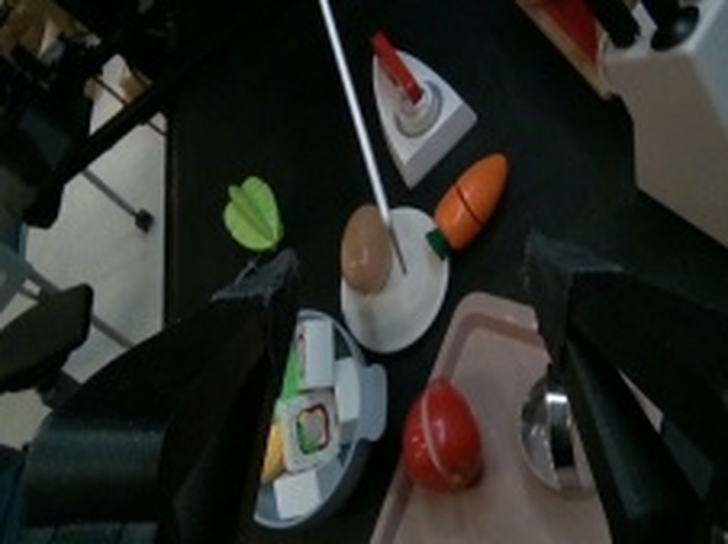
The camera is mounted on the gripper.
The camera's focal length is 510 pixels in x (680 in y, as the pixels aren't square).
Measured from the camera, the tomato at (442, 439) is 322 mm away.
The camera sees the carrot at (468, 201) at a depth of 401 mm.
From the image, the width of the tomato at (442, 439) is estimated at 48 mm.
